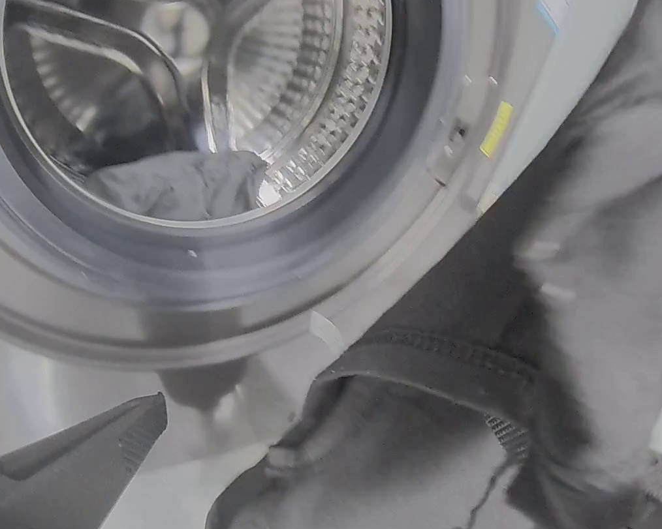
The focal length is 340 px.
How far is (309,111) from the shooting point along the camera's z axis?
49.6 centimetres

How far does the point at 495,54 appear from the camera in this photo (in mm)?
245

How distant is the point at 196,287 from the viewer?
0.757ft

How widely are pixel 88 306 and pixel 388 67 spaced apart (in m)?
0.310

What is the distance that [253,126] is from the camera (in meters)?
0.479

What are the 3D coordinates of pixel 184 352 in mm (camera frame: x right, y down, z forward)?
(-119, 74, 263)

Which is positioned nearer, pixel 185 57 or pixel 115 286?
pixel 115 286

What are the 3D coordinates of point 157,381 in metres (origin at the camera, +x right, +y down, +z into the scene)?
(-0.146, 0.103, 0.264)

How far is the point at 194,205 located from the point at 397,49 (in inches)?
9.83

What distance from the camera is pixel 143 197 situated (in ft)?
1.018

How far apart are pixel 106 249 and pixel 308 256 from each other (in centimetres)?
15.1

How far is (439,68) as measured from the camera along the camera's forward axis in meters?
0.222

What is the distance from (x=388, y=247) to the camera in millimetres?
330

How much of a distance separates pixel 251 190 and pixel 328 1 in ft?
1.038

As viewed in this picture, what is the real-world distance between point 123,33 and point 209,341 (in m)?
0.357

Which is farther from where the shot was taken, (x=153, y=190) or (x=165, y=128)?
(x=165, y=128)

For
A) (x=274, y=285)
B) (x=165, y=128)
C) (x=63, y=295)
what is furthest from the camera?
(x=165, y=128)

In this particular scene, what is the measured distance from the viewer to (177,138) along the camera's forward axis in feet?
1.373

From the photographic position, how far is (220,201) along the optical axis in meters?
0.358

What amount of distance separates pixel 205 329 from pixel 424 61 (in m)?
0.280

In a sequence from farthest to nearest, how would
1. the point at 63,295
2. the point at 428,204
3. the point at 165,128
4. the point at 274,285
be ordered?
the point at 165,128 → the point at 428,204 → the point at 274,285 → the point at 63,295

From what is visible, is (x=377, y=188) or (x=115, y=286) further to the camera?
(x=377, y=188)

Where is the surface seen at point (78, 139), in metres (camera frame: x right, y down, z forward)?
(-0.338, -0.160, 0.365)
